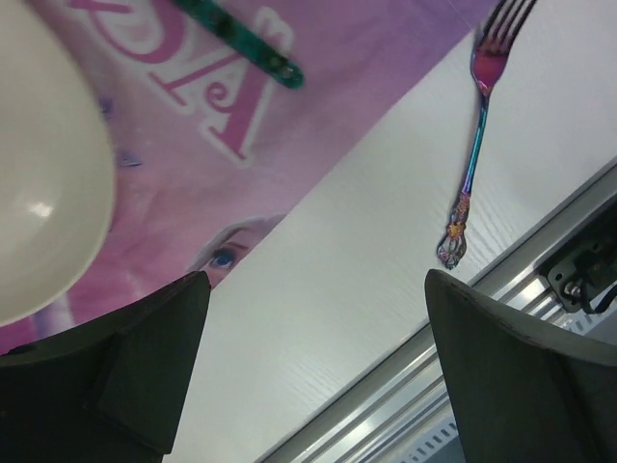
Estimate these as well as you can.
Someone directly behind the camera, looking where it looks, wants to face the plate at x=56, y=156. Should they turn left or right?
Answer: Left
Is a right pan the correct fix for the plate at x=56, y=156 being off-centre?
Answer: No
